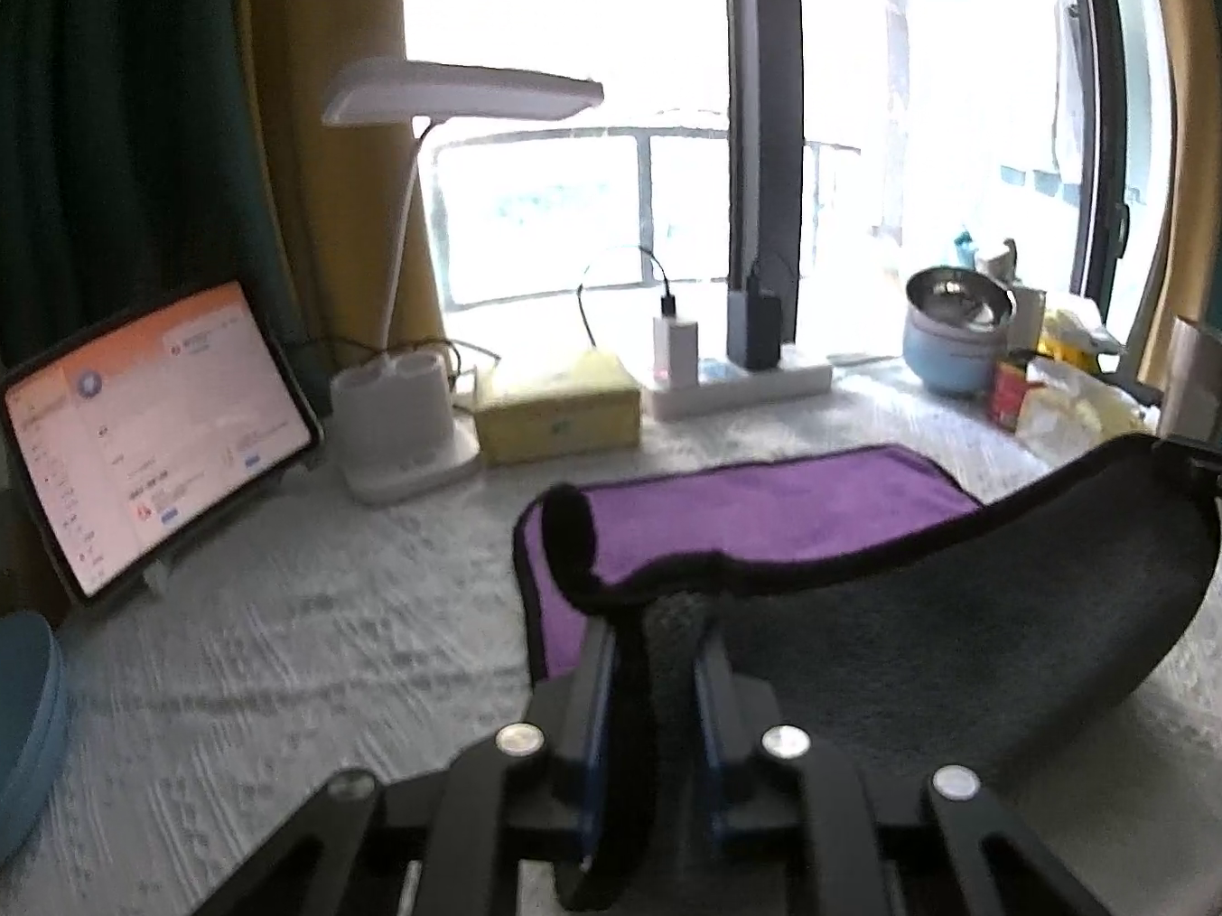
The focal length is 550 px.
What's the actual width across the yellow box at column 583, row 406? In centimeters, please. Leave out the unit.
6.5

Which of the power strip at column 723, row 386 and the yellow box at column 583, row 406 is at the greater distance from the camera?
power strip

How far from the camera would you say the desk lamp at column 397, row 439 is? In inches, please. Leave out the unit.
15.1

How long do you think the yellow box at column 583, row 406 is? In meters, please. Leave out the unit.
0.119

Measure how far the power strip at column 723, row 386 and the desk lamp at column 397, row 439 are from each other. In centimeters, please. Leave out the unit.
27.3

